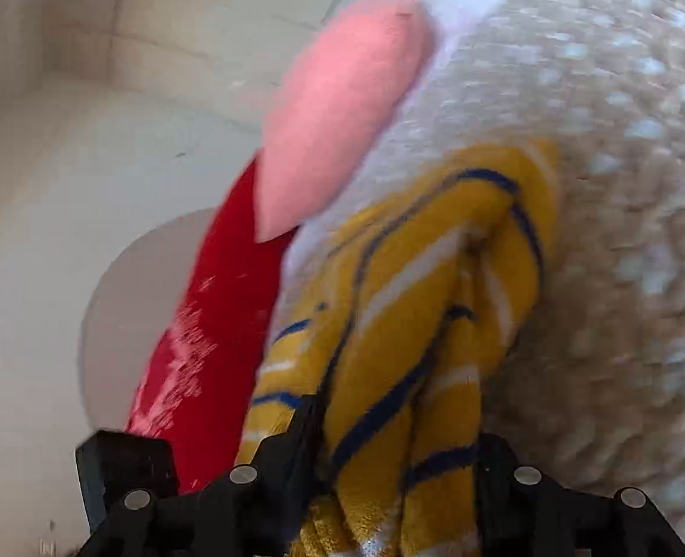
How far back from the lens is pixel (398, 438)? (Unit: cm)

9.0 cm

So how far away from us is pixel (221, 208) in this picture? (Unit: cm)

88.6 cm

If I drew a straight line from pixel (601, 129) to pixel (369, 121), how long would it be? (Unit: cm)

36.1 cm

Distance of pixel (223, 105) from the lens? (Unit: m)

2.143 m

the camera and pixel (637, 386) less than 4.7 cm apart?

no

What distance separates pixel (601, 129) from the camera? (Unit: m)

0.131 m

